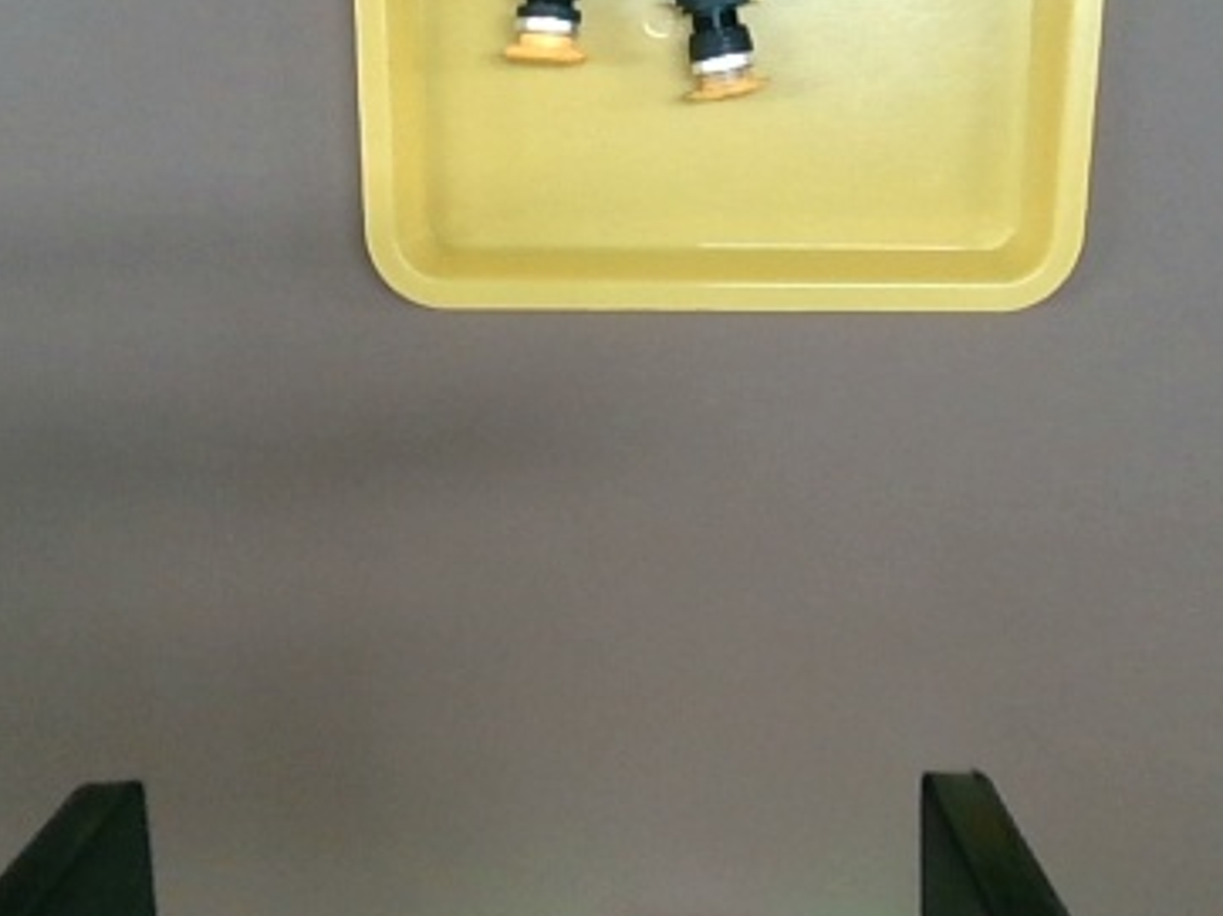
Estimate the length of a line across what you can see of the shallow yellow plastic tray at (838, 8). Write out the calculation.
Actual size ≈ 33.3 cm
Edges: (356, 8), (1099, 8)
Size in the image = 1099 - 356 = 743 px
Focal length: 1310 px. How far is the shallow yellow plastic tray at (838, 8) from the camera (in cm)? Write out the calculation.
Depth = focal length · actual size / size in the image = 1310 · 33.3 / 743 = 58.7 cm
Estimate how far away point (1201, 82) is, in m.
0.60
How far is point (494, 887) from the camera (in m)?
0.72
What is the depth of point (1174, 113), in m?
0.61
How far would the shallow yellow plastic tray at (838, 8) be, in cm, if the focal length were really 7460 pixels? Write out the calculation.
Depth = focal length · actual size / size in the image = 7460 · 33.3 / 743 = 334.3 cm
